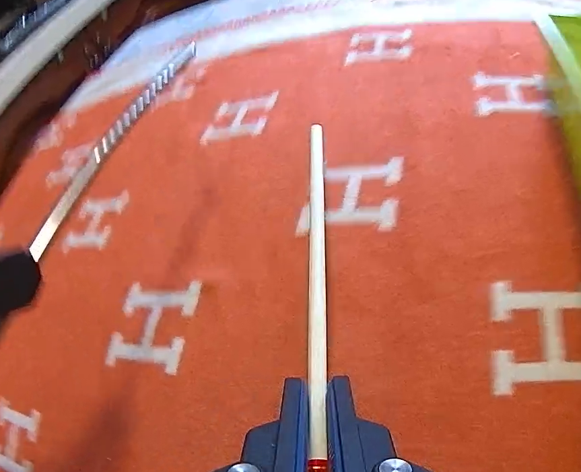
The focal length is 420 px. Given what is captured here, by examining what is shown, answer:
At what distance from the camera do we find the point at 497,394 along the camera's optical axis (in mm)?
122

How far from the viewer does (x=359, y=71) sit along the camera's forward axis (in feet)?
0.867

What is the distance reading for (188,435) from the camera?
150 millimetres

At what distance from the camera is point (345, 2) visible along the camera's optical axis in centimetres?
35.5

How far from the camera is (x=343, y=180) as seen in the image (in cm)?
20.6

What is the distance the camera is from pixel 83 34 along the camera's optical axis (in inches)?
21.41

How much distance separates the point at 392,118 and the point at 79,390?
8.80 inches

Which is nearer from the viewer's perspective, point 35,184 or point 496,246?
point 496,246

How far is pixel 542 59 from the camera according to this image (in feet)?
0.732

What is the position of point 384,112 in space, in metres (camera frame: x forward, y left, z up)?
(0.229, -0.053, 0.073)

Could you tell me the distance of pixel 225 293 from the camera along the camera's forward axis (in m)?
0.187

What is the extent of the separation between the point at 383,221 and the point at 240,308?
0.074 metres

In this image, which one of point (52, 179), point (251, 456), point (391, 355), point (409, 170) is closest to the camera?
point (251, 456)

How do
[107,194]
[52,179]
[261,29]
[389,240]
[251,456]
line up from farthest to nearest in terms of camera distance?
[261,29], [52,179], [107,194], [389,240], [251,456]

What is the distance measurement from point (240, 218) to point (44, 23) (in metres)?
0.585

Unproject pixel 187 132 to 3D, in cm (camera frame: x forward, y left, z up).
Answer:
(28.5, 7.4, 7.5)

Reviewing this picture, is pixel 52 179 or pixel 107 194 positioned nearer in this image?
pixel 107 194

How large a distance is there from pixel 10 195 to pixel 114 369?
29.8cm

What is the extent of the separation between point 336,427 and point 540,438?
0.078 m

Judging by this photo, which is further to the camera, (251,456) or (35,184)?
(35,184)

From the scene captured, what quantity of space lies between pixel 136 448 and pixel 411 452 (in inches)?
4.53

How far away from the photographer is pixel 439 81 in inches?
9.19

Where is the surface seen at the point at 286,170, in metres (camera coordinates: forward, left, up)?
(0.224, 0.002, 0.036)
